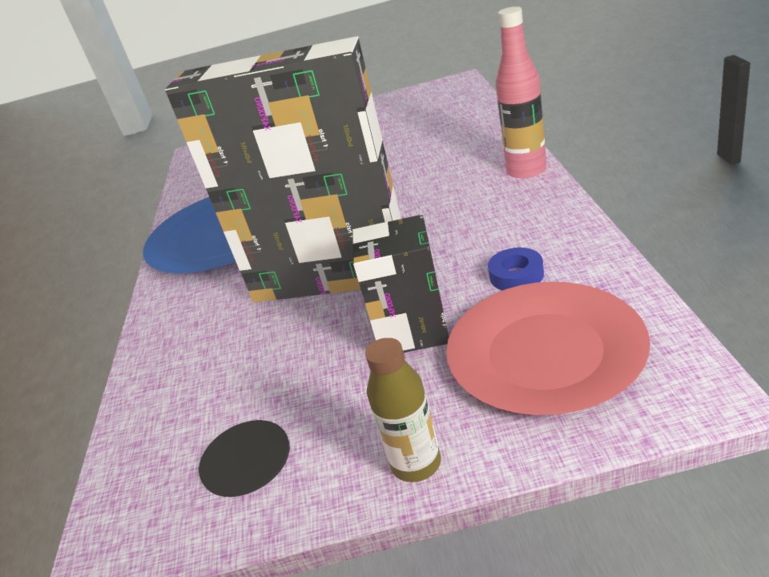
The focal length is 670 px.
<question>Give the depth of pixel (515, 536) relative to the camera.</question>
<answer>1.238 m.</answer>
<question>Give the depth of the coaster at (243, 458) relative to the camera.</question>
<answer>0.657 m.</answer>
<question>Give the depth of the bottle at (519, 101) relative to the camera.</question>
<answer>0.925 m.</answer>
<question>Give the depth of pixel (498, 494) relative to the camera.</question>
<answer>0.567 m.</answer>
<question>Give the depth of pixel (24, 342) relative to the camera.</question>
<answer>2.149 m.</answer>
